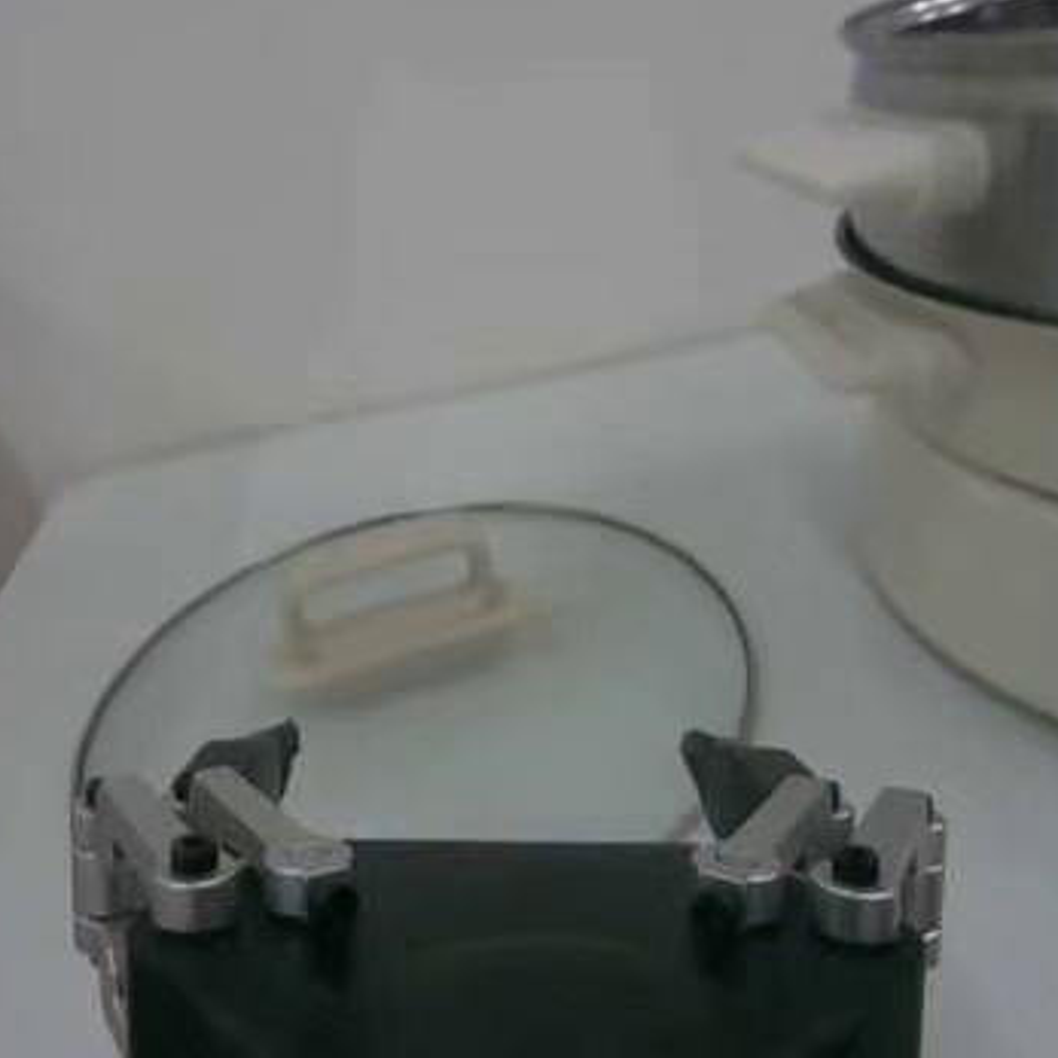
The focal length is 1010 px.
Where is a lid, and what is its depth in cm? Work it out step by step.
Location: (492, 647)
Opposite edges: (127, 666), (755, 674)
Apparent span = sqrt((755 - 127)^2 + (674 - 666)^2) = 628 px
True span: about 28.3 cm
Distance = focal length * true span / apparent span = 1010 * 28.3 / 628 = 45.5 cm
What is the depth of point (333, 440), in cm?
65.9
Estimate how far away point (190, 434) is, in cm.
69.1
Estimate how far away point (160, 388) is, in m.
0.67
